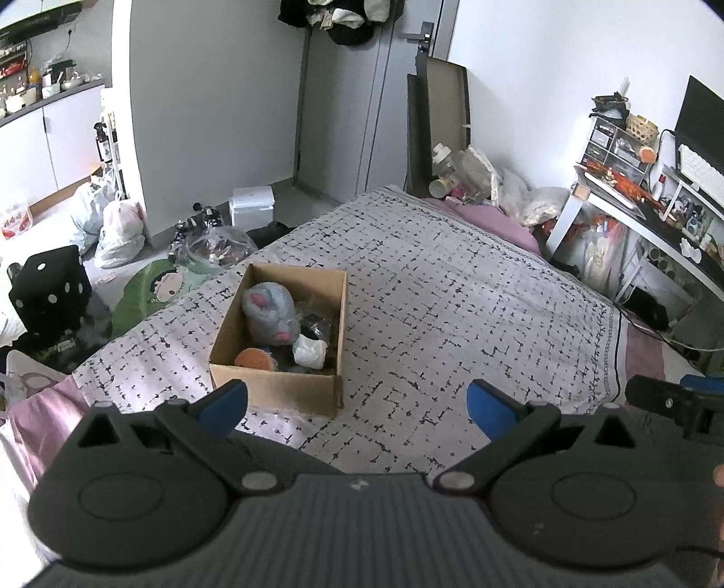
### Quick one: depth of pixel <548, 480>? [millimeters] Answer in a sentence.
The depth of pixel <548, 480> is 54 millimeters.

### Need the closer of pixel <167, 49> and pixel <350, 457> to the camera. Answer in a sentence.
Between pixel <167, 49> and pixel <350, 457>, the lens is nearest to pixel <350, 457>.

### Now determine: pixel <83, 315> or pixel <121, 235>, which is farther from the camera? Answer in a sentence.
Looking at pixel <83, 315> and pixel <121, 235>, the one further back is pixel <121, 235>.

